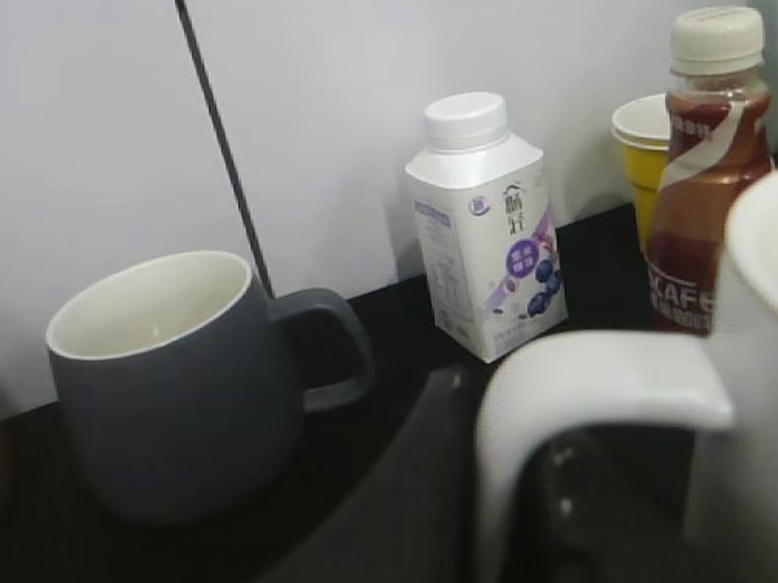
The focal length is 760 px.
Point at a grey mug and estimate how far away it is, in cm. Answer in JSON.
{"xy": [170, 381], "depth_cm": 27.5}
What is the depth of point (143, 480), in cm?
28.6
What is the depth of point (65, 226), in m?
0.369
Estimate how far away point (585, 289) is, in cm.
40.8
